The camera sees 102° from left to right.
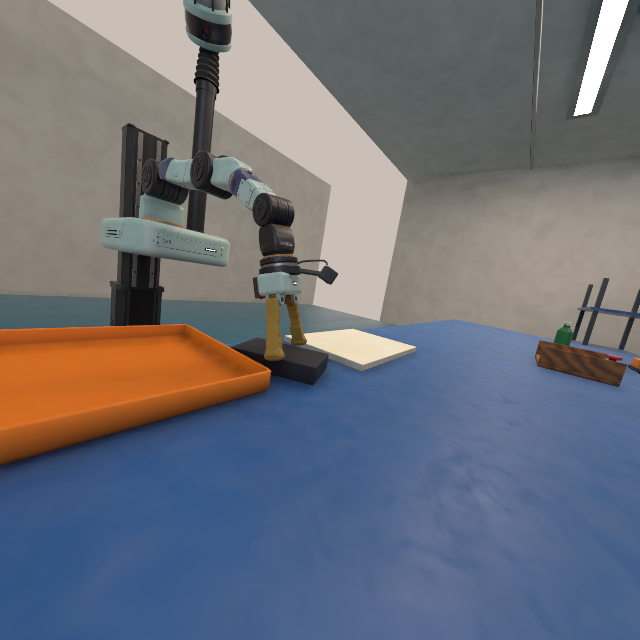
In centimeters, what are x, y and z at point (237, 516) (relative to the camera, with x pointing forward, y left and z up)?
(17.3, 5.5, -13.1)

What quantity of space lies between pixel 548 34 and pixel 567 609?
16.140 ft

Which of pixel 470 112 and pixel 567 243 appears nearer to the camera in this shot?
pixel 470 112

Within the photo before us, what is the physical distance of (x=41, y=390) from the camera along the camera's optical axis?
0.27 m

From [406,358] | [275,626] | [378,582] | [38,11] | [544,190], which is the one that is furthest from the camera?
[544,190]

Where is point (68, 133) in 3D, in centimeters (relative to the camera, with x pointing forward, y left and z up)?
(397.4, 385.5, 285.9)

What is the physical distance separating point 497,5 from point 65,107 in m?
5.78

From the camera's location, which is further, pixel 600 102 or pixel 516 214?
pixel 516 214

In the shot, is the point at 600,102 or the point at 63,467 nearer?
the point at 63,467

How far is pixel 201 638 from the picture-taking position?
0.377 feet

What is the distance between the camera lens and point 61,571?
130 mm

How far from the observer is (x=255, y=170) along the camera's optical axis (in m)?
6.52

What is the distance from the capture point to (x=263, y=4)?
3046mm

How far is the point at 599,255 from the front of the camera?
4959 millimetres

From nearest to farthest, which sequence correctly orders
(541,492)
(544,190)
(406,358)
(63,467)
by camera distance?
(63,467), (541,492), (406,358), (544,190)

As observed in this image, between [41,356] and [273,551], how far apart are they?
1.311 ft

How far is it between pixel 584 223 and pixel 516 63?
3.51 meters

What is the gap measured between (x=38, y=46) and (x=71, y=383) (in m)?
6.23

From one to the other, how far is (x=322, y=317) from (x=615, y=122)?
598.4 centimetres

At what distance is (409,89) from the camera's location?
3965mm

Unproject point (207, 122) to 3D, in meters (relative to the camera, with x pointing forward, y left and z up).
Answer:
(0.782, 0.339, 0.596)

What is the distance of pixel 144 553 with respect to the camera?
0.14 m

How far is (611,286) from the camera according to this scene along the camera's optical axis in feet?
15.99
